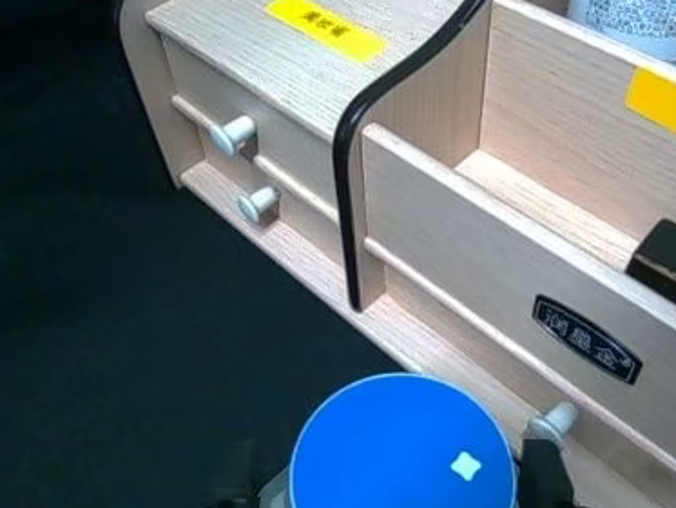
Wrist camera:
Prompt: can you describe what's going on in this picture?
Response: a pale wooden desktop organizer with small drawers, light round knobs and an open compartment sits on a very dark surface. there are yellow labels on it and a dark oval badge on the front. a round, bright blue object with a small pale mark pokes in at the bottom edge.

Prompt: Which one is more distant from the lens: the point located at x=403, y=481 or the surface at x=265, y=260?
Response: The surface at x=265, y=260

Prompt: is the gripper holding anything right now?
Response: it's hard to say for sure, but there's a round blue object at the bottom edge where the gripper would be, and it could be part of the gripper or something it's holding.

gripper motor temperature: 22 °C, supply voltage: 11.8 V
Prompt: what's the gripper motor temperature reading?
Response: the gripper motor is at 22 °c.

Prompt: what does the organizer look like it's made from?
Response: it looks like light wood or a wood-grain board with black edging.

